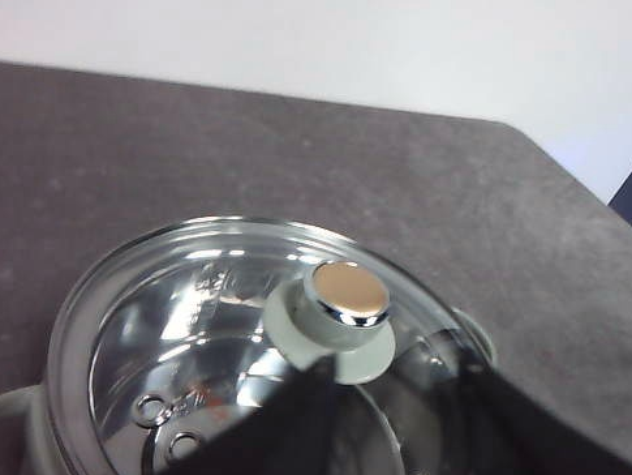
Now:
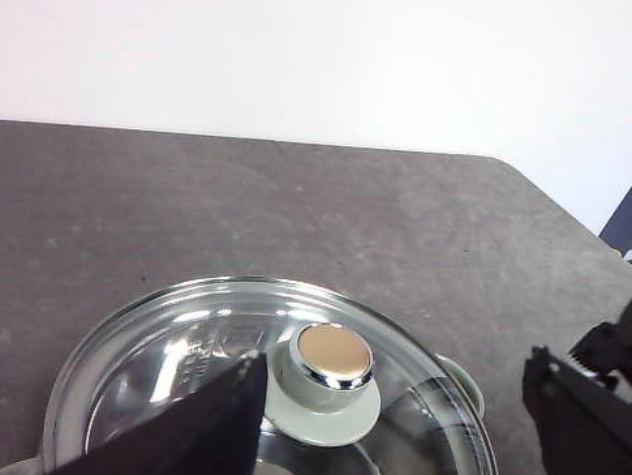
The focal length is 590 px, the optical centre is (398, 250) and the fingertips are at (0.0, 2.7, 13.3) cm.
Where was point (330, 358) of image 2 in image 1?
[346, 294]
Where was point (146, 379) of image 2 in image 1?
[155, 316]
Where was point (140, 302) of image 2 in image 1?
[146, 236]
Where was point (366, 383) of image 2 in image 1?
[381, 323]
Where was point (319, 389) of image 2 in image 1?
[334, 325]
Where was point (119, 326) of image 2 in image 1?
[126, 259]
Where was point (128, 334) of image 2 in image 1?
[135, 268]
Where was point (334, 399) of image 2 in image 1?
[348, 337]
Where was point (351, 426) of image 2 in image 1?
[363, 366]
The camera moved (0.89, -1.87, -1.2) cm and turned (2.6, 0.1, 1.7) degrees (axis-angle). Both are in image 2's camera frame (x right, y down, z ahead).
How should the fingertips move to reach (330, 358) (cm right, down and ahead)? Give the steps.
Match in image 1: (346, 294)
Lens distortion: small
Without the rotation = (346, 294) rotated by (-2.6, -0.1, -1.7) degrees = (346, 323)
Disparity in y = 323 - 358 = -35 px
Pixels from centre = 323 - 250 = 73 px
Depth = (focal length · move down - pixels from centre · move ahead) / disparity = (590 · (-1.87) - 73 · (-1.2)) / (-35) = (-1103.3 - (-87.6)) / (-35) = -1015.7 / (-35) = 29.0 cm
Right of the camera = (x - centre x) · depth / focal length = (330 - 398) · 29.0 / 590 = -3.3 cm
Down from the camera = (y - centre y) · depth / focal length = (358 - 250) · 29.0 / 590 = 5.3 cm
From the fingertips = (right, down, depth) - fingertips = (-3.3, 5.3, 29.0) - (0.0, 2.7, 13.3) = (-3.3, 2.6, 15.7) cm
Between the fingers? no
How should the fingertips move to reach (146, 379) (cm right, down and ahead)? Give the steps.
Match in image 1: (155, 316)
Lens distortion: small
Without the rotation = (155, 316) rotated by (-2.6, -0.1, -1.7) degrees = (155, 351)
Disparity in y = 351 - 379 = -28 px
Pixels from centre = 351 - 250 = 101 px
Depth = (focal length · move down - pixels from centre · move ahead) / disparity = (590 · (-1.87) - 101 · (-1.2)) / (-28) = (-1103.3 - (-121.2)) / (-28) = -982.1 / (-28) = 35.1 cm
Right of the camera ≈ -14.8 cm
Down from the camera ≈ 7.6 cm
From the fingertips = (right, down, depth) - fingertips = (-14.8, 7.6, 35.1) - (0.0, 2.7, 13.3) = (-14.8, 4.9, 21.8) cm
Between the fingers? no
